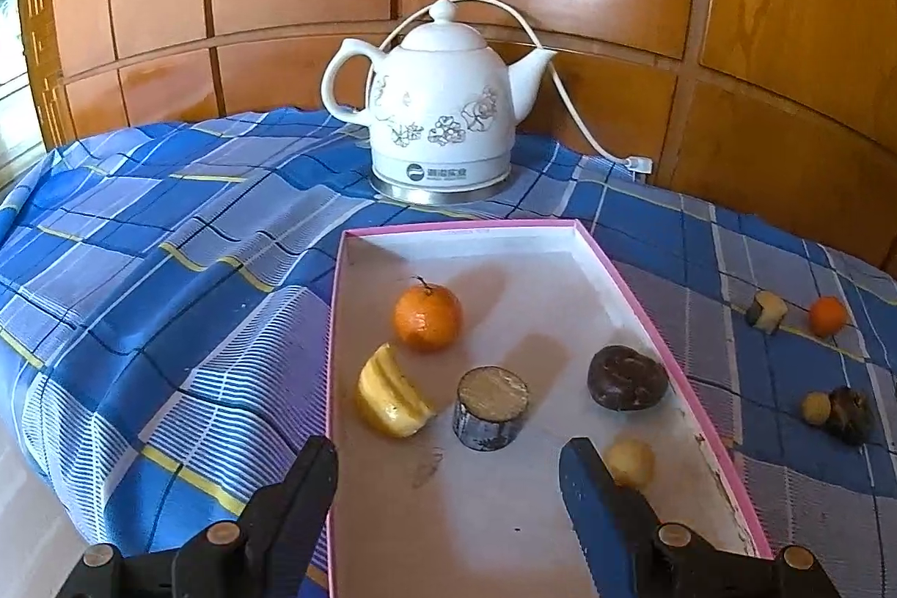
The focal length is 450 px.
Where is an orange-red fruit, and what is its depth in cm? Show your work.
Position in the image: (427, 315)
Edges: (394, 306), (461, 328)
Apparent span = √((461 − 394)² + (328 − 306)²) = 71 px
Actual span ≈ 4.0 cm
Depth = focal length × actual span ÷ apparent span = 450 × 4.0 ÷ 71 = 25.4 cm
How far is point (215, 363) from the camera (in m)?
0.26
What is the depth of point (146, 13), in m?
0.59
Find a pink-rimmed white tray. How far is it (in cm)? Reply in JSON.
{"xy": [460, 586], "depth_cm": 16.8}
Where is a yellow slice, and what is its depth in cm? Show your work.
Position in the image: (391, 404)
Edges: (365, 363), (412, 435)
Apparent span = √((412 − 365)² + (435 − 363)²) = 86 px
Actual span ≈ 4.2 cm
Depth = focal length × actual span ÷ apparent span = 450 × 4.2 ÷ 86 = 22.0 cm
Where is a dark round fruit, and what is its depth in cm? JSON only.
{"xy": [627, 378], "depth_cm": 22.6}
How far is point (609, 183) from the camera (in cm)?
47.7
